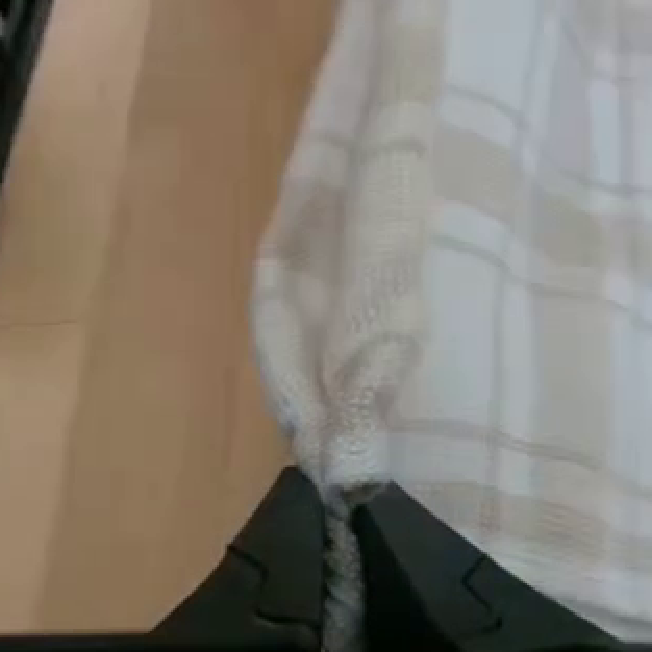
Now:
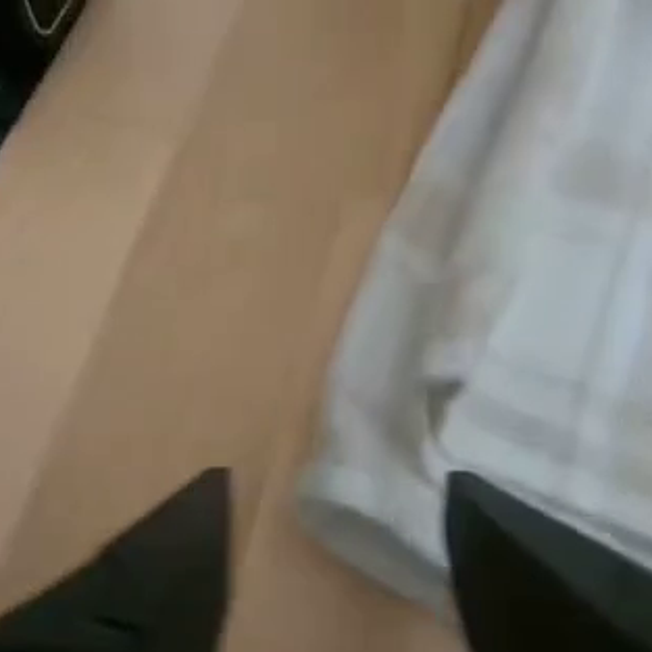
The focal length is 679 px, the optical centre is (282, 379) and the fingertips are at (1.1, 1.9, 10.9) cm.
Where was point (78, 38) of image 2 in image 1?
out of view
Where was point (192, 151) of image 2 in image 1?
[102, 327]
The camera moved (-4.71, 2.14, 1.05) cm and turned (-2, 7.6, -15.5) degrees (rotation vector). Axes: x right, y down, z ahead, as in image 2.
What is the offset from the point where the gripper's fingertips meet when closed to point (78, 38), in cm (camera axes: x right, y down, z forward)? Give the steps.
Match in image 1: out of view, so can't triangulate
Estimated depth ≈ 19.4 cm
Right of the camera = (x − centre x) × depth ÷ focal length = (78 − 282) × 19.4 ÷ 679 = -5.8 cm
Down from the camera = (y − centre y) × depth ÷ focal length = (38 − 379) × 19.4 ÷ 679 = -9.7 cm
Offset = (right, down, depth) − fingertips = (-5.8, -9.7, 19.4) − (1.1, 1.9, 10.9) = (-6.9, -11.6, 8.5) cm
Between the fingers? no
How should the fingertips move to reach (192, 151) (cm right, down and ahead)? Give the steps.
Match in image 1: (102, 327)
Lens distortion: small
With the camera's turn undone = (102, 327) rotated by (2, -7.6, 15.5) degrees = (27, 239)
Shift in x = 27 − 192 = -165 px
Pixels from centre = 27 − 282 = -255 px
Depth = (focal length × move right − pixels from centre × move ahead) ÷ shift = (679 × (-4.71) − (-255) × 1.05) ÷ (-165) = (-3198.09 − (-267.75)) ÷ (-165) = -2930.34 ÷ (-165) = 17.8 cm
Right of the camera = (x − centre x) × depth ÷ focal length = (192 − 282) × 17.8 ÷ 679 = -2.4 cm
Down from the camera = (y − centre y) × depth ÷ focal length = (151 − 379) × 17.8 ÷ 679 = -6.0 cm
Offset = (right, down, depth) − fingertips = (-2.4, -6.0, 17.8) − (1.1, 1.9, 10.9) = (-3.5, -7.9, 6.9) cm
Between the fingers? no
